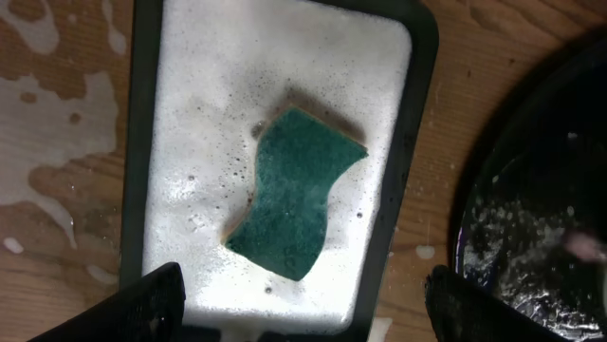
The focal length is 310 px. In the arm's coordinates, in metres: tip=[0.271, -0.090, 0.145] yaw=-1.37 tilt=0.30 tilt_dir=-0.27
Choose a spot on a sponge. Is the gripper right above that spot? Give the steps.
Sponge: at (296, 190)
Going straight down, the gripper lands at: (279, 184)
Offset right in the image: about 0.012 m
Offset up in the image: about -0.005 m
Image right, in the arm's axes = (cos(yaw), sin(yaw)) = (cos(-1.37), sin(-1.37)) = (0.199, -0.980)
Image up, in the arm's axes = (-sin(yaw), cos(yaw)) = (0.980, 0.199)
Move = offset right * image right + offset up * image up = 0.012 * (0.199, -0.980) + (-0.005) * (0.980, 0.199) = (-0.003, -0.013) m
Target = tip + move = (0.271, -0.090) + (-0.003, -0.013) = (0.268, -0.103) m
Length of the move = sqrt((-0.003)^2 + (-0.013)^2) = 0.013 m
Lined up (within 0.02 m)? 0.013 < 0.02, so yes
